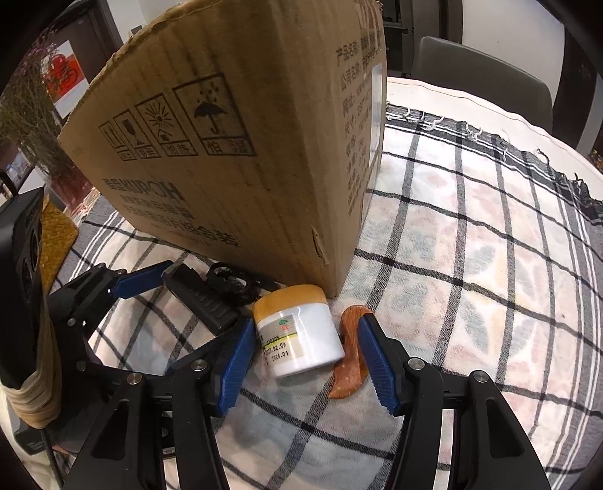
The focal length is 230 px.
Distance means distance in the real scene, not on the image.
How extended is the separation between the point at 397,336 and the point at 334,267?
0.062 meters

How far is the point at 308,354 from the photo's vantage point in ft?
0.315

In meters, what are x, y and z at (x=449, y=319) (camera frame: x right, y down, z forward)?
(0.091, 0.037, 0.123)

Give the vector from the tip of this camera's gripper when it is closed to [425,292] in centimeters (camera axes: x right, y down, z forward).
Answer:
(7.6, -1.6, 0.5)

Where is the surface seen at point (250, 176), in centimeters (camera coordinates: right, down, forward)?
(-1.5, -2.3, 6.1)

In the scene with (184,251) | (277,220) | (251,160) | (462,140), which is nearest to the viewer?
(251,160)

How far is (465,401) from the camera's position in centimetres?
5.8

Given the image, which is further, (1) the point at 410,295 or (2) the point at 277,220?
(1) the point at 410,295

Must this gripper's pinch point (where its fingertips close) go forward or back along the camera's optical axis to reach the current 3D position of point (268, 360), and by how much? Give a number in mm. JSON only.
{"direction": "back", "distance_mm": 28}

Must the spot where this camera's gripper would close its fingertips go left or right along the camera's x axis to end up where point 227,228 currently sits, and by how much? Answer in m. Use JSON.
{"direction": "left", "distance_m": 0.036}

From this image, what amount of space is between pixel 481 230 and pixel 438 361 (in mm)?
111

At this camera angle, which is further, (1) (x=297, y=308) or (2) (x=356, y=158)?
(1) (x=297, y=308)

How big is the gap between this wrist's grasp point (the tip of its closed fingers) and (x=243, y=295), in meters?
0.044

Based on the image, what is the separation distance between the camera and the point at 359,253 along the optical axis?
0.512 feet

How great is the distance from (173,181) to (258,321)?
0.246 ft

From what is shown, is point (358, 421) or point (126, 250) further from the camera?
point (126, 250)

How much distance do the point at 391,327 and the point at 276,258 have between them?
7.9 cm

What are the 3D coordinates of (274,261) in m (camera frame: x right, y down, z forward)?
(-0.015, 0.001, 0.115)

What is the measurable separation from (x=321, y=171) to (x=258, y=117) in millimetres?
23

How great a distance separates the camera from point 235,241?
0.112m

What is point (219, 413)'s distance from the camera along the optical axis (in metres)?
0.061

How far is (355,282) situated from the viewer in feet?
0.480

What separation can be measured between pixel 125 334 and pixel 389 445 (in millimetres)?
220

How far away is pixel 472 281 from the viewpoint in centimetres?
13.1

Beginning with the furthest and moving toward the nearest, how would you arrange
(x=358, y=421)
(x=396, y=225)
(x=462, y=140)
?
(x=462, y=140) > (x=396, y=225) > (x=358, y=421)

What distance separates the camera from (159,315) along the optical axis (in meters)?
0.159

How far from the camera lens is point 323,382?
120mm
